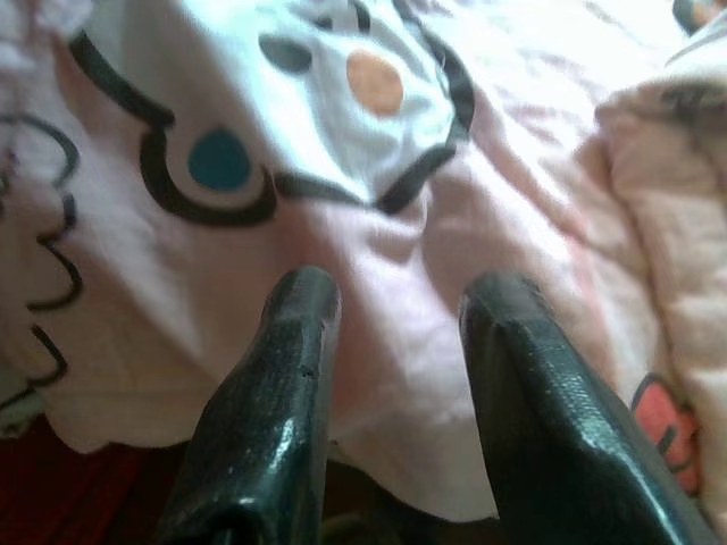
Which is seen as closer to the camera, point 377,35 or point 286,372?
point 286,372

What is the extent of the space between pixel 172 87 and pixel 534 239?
0.154m

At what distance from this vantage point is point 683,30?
269 millimetres

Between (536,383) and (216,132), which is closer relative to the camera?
(536,383)

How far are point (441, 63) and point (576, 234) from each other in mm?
104

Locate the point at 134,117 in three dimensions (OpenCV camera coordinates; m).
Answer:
(-0.092, -0.062, 0.182)

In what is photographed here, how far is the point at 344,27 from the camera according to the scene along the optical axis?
20.6 cm

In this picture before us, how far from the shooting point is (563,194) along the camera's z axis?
0.646ft

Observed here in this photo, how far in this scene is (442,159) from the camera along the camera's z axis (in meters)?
0.190

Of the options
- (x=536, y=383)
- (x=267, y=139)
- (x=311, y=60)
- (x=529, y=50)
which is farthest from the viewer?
(x=529, y=50)

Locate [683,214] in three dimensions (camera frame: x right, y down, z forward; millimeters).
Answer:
(132, -24, 187)

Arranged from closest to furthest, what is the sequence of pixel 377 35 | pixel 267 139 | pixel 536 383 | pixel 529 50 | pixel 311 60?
1. pixel 536 383
2. pixel 267 139
3. pixel 311 60
4. pixel 377 35
5. pixel 529 50

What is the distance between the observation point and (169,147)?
0.179 m

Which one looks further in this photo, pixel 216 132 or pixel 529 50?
pixel 529 50

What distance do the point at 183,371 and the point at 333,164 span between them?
0.104 m

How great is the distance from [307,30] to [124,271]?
12.7 cm

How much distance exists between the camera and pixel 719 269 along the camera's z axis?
7.08 inches

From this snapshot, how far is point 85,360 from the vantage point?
0.195 m

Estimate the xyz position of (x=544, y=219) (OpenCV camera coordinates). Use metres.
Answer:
(0.074, -0.022, 0.188)

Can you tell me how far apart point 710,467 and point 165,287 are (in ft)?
0.726

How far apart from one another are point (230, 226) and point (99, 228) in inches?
2.10

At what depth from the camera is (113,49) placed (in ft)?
0.603

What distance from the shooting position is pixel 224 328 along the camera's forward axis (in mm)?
178
